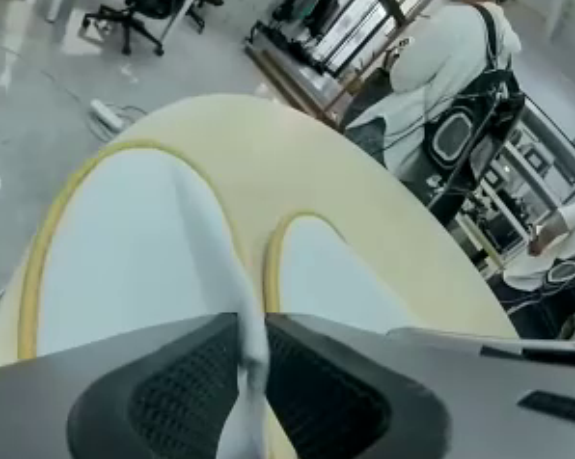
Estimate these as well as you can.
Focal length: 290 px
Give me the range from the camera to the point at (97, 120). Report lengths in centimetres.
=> 117.2
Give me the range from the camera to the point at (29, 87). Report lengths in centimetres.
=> 94.8
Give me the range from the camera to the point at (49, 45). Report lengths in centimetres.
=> 114.4
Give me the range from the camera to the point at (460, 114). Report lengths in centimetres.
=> 85.7
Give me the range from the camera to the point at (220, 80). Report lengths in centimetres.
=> 254.2
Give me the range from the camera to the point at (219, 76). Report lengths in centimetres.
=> 257.7
